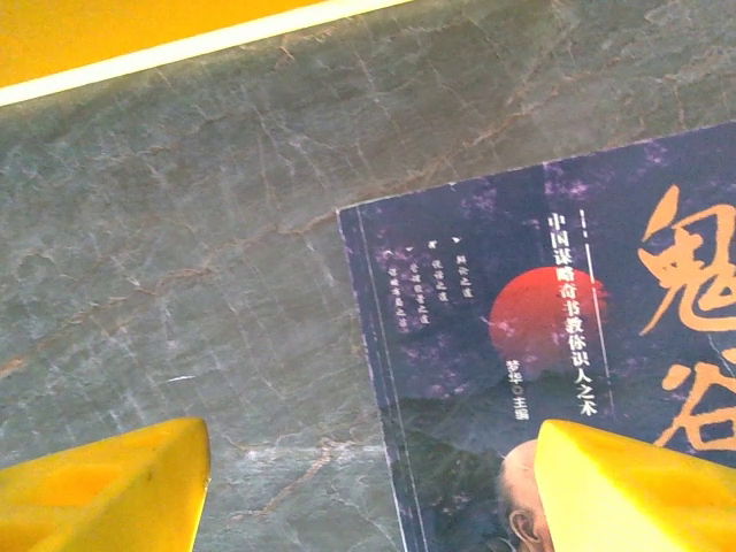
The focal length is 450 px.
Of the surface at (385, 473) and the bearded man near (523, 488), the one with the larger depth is the surface at (385, 473).
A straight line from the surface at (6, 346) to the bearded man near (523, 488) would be 24.1 cm long.
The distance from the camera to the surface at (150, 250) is 19.4 cm.
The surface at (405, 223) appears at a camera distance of 15.5 cm.
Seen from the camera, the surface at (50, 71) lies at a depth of 18.4 cm.
